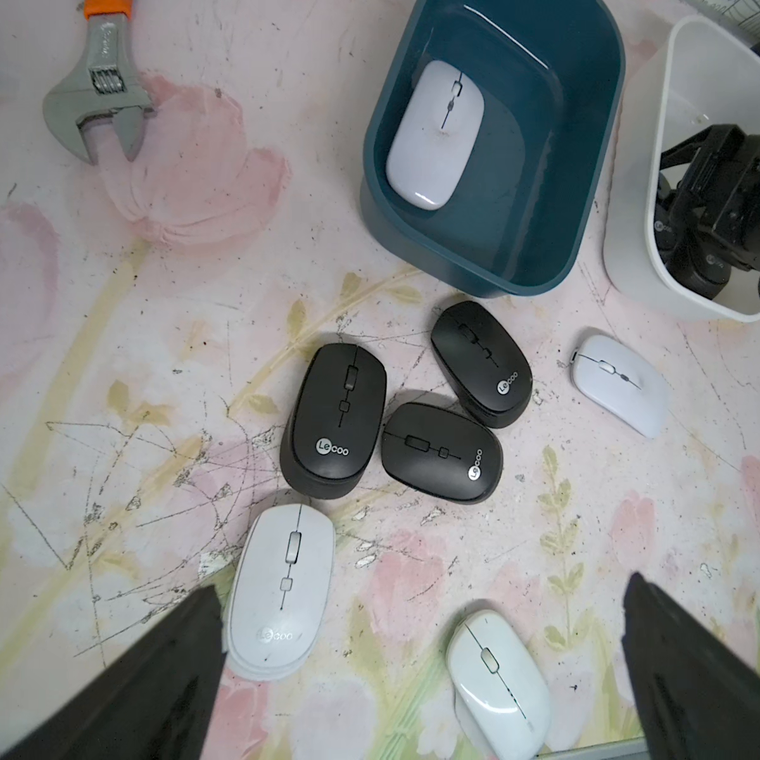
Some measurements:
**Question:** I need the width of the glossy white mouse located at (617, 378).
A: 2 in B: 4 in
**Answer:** A

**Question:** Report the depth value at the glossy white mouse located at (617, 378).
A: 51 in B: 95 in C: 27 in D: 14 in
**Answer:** D

